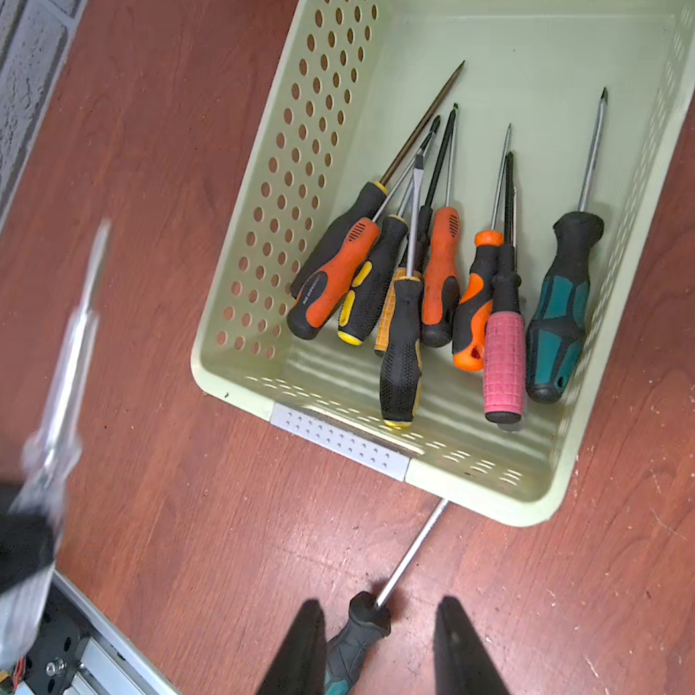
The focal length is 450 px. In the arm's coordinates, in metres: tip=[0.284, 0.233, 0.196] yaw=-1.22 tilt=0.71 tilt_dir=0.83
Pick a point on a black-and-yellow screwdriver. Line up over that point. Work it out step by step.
Black-and-yellow screwdriver: pixel (372, 195)
Where the gripper would land: (492, 503)
Gap right in the picture ≈ -0.071 m
Gap up in the picture ≈ 0.194 m
Picture right, in the arm's axes = (cos(yaw), sin(yaw)) = (cos(-1.22), sin(-1.22)) = (0.344, -0.939)
Picture up, in the arm's axes = (-sin(yaw), cos(yaw)) = (0.939, 0.344)
Move = gap right * picture right + gap up * picture up = -0.071 * (0.344, -0.939) + 0.194 * (0.939, 0.344) = (0.158, 0.133) m
Target = tip + move = (0.284, 0.233) + (0.158, 0.133) = (0.442, 0.366) m
Length of the move = sqrt(0.158^2 + 0.133^2) = 0.207 m
Lined up already (within 0.02 m)? 0.207 >= 0.02, so no
